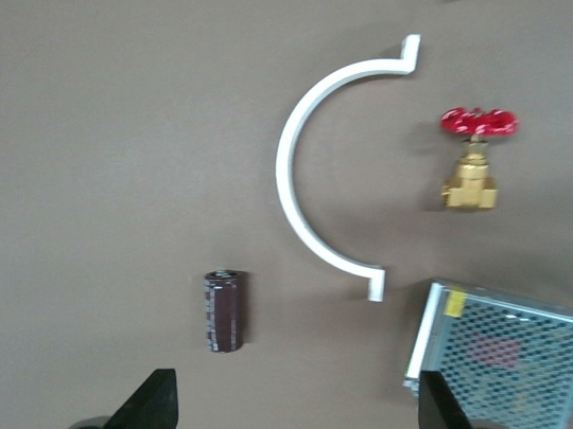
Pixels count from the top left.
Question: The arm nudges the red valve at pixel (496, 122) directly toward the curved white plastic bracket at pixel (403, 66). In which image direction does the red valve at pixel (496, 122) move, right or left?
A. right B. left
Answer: B.

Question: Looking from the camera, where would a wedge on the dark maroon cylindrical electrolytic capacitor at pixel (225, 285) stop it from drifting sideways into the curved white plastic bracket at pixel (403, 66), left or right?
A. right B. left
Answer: A.

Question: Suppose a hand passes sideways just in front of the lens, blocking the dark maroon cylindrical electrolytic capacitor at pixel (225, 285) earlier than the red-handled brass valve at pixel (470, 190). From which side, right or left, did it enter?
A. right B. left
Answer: B.

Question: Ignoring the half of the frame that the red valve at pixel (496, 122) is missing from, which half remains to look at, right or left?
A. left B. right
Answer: B.

